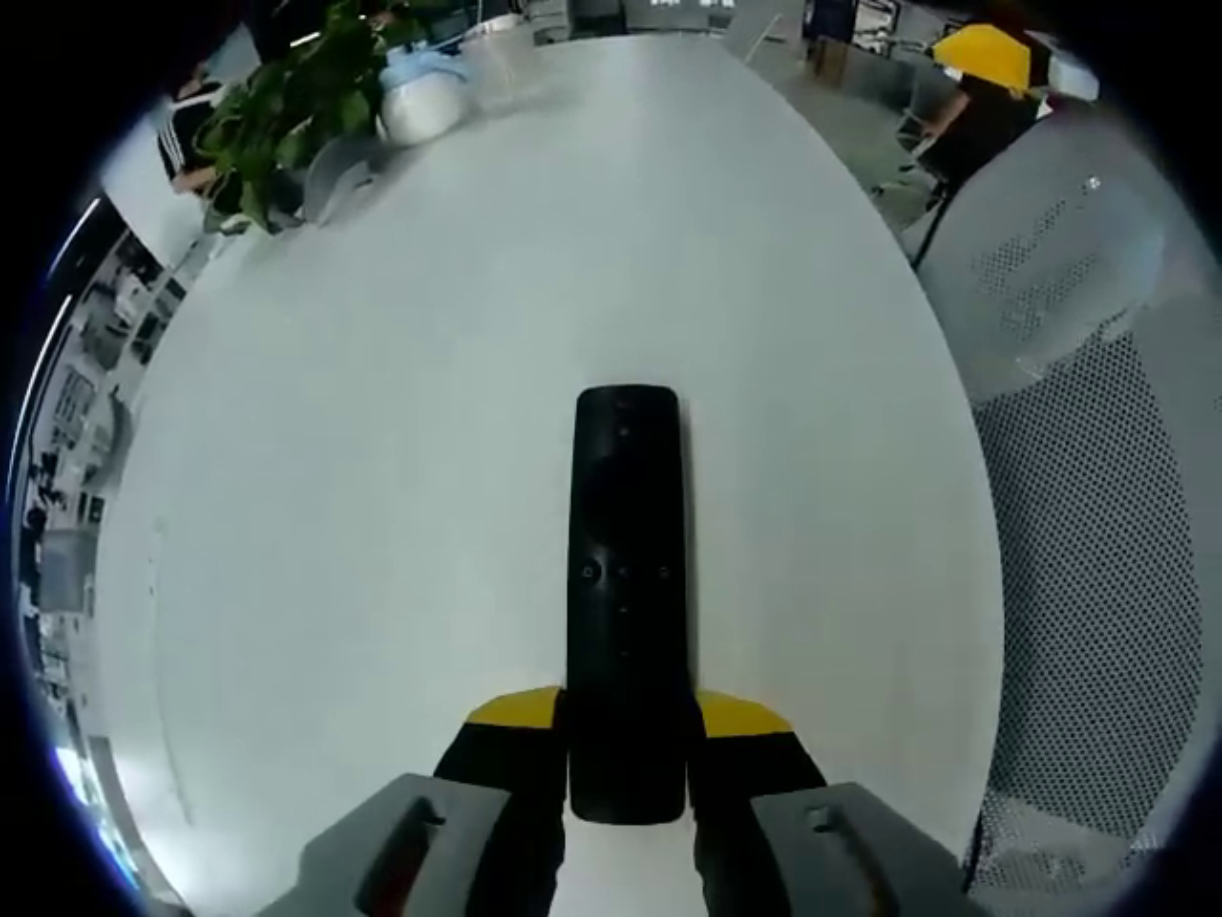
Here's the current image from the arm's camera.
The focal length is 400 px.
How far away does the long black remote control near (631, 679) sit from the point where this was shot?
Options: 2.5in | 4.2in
4.2in
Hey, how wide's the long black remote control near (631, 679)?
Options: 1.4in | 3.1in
1.4in
